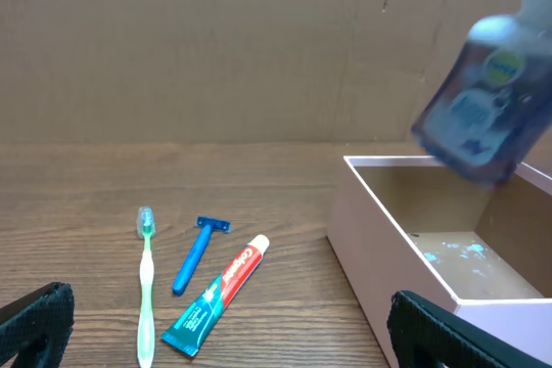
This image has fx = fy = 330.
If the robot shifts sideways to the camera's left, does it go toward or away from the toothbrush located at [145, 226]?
toward
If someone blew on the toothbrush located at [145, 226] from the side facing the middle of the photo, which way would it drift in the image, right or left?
left
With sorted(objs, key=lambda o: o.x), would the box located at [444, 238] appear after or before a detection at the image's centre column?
after
